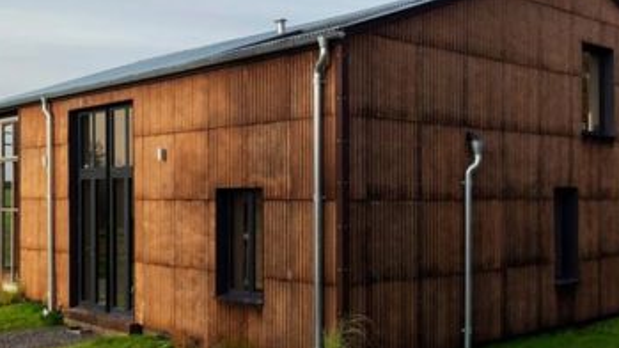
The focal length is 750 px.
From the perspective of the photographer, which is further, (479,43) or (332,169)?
(479,43)

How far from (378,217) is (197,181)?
2955 mm

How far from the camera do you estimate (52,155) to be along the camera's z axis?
555 inches

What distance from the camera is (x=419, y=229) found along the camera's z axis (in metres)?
9.47

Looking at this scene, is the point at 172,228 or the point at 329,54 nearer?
the point at 329,54

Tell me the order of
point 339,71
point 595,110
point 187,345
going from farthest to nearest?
point 595,110, point 187,345, point 339,71

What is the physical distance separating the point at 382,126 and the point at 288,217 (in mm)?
1575

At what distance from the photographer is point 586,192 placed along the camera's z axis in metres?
12.3

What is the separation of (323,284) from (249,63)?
120 inches

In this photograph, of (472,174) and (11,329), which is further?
(11,329)

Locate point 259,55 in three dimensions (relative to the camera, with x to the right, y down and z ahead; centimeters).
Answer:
(-61, -148, 950)

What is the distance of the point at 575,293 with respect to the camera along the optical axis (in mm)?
11964

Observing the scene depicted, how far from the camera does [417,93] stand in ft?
31.2

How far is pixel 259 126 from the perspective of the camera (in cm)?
961

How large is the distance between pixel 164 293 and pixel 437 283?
4.15 meters

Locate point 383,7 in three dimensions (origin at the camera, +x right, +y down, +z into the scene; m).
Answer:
(1.20, -2.67, 12.03)

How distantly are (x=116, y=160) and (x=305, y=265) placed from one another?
517 cm

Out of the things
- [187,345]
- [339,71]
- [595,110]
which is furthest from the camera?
[595,110]

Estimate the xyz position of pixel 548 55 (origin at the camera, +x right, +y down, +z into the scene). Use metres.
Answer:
(3.81, -1.88, 11.68)

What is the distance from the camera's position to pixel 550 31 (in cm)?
1173

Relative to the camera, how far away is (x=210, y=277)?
1042 cm

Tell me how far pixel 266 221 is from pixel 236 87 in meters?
1.84

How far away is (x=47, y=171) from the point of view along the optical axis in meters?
14.2
